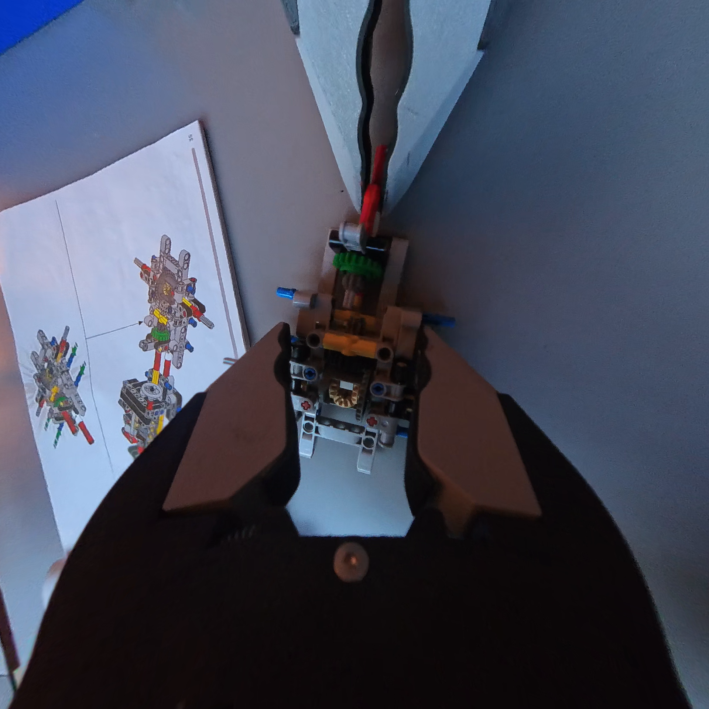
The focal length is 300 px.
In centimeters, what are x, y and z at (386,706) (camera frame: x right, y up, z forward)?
(0.4, -4.3, 3.7)

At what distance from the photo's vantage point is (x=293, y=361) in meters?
0.137

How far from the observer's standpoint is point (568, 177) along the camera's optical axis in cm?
13.3

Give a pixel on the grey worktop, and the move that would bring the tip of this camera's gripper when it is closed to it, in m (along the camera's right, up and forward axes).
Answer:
(575, 230), offset (0.100, 0.040, -0.019)

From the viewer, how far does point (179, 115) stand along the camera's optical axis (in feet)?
0.596

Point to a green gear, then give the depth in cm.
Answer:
[357,264], 13.3 cm

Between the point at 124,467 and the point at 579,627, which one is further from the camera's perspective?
the point at 124,467

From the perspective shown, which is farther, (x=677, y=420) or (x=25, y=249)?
(x=25, y=249)

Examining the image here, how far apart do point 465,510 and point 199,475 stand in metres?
0.059

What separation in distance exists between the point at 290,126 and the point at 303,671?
21.1 cm

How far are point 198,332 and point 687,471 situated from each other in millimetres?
254

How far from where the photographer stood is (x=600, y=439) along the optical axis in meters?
0.136

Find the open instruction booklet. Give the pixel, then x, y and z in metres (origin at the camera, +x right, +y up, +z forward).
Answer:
(126, 307), at (-0.152, 0.032, 0.198)

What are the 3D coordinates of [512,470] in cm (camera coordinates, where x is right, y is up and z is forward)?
(3.7, -2.7, 6.9)

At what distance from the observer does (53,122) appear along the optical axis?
20.8 cm

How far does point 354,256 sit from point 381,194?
0.032 metres

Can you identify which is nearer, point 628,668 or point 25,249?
point 628,668

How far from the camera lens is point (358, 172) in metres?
0.127

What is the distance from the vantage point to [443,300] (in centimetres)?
15.0

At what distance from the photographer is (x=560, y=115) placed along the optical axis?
13.2cm
